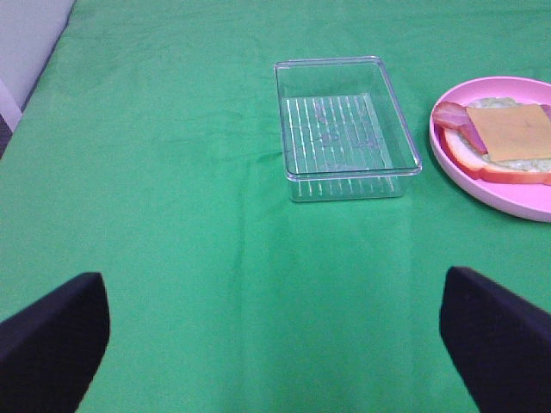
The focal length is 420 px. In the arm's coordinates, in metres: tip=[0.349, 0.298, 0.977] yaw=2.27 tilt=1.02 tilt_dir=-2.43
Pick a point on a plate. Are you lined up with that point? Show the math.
Plate: pixel (527, 201)
Where the gripper would land if lowered straight down: below the picture
Offset right in the picture ≈ 0.261 m
Offset up in the picture ≈ 0.208 m
Picture right, in the arm's axes = (cos(yaw), sin(yaw)) = (cos(2.27), sin(2.27)) = (-0.644, 0.765)
Picture up, in the arm's axes = (-sin(yaw), cos(yaw)) = (-0.765, -0.644)
Move = offset right * picture right + offset up * picture up = 0.261 * (-0.644, 0.765) + 0.208 * (-0.765, -0.644) = (-0.327, 0.066) m
Target = tip + move = (0.349, 0.298) + (-0.327, 0.066) = (0.022, 0.364) m
Length of the move = sqrt((-0.327)^2 + 0.066^2) = 0.334 m
Lined up (within 0.02 m)? 0.334 >= 0.02, so no
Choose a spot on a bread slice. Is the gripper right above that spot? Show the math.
Bread slice: pixel (483, 169)
Where the gripper would land if lowered straight down: below the picture
Offset right in the picture ≈ 0.221 m
Offset up in the picture ≈ 0.240 m
Picture right, in the arm's axes = (cos(yaw), sin(yaw)) = (cos(2.27), sin(2.27)) = (-0.644, 0.765)
Picture up, in the arm's axes = (-sin(yaw), cos(yaw)) = (-0.765, -0.644)
Move = offset right * picture right + offset up * picture up = 0.221 * (-0.644, 0.765) + 0.240 * (-0.765, -0.644) = (-0.326, 0.015) m
Target = tip + move = (0.349, 0.298) + (-0.326, 0.015) = (0.023, 0.313) m
Length of the move = sqrt((-0.326)^2 + 0.015^2) = 0.326 m
Lined up (within 0.02 m)? 0.326 >= 0.02, so no
